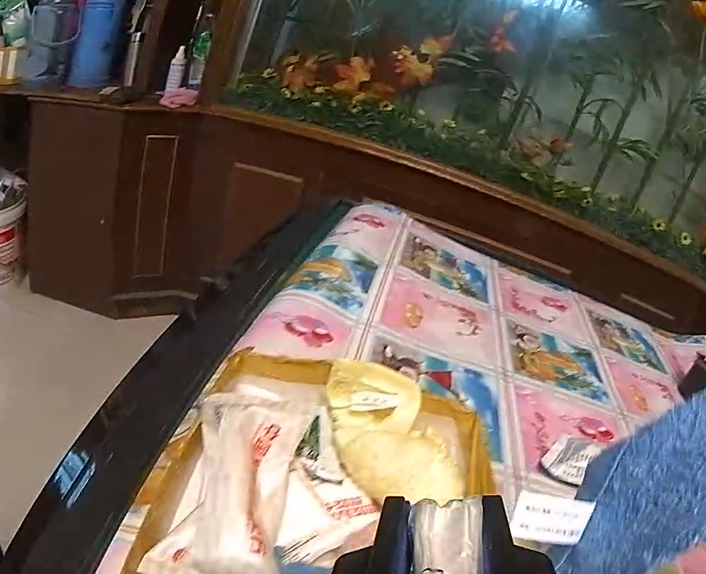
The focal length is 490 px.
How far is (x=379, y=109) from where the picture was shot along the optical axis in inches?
54.25

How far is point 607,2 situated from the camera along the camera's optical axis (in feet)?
3.679

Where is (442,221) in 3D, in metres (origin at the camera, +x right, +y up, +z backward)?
(0.250, 0.193, -1.397)

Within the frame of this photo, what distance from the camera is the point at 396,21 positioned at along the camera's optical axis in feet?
4.133

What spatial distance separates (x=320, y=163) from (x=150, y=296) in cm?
71.6

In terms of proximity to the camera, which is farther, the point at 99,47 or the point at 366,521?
the point at 99,47

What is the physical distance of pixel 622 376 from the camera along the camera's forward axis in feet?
1.784

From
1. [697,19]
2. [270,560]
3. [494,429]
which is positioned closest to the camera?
[270,560]

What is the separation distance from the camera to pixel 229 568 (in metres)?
0.190

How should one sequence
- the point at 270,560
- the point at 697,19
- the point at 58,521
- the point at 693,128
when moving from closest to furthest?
the point at 270,560, the point at 58,521, the point at 697,19, the point at 693,128

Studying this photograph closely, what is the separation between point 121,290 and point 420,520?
1632mm

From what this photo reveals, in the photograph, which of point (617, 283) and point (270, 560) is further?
point (617, 283)

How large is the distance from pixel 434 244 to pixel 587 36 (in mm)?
980

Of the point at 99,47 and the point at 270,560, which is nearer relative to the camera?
the point at 270,560

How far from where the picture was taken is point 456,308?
0.573m

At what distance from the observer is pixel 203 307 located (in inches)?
17.40

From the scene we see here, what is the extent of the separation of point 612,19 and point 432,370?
51.01 inches

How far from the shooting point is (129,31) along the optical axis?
1.328 meters

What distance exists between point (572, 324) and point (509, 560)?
0.621 m

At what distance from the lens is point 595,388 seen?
0.497 meters

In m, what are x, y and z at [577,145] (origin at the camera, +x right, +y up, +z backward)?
(0.646, 0.451, -1.335)

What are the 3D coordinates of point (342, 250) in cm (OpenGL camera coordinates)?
(-1.3, 4.3, -58.3)

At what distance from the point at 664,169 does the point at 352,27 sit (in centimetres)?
103.6
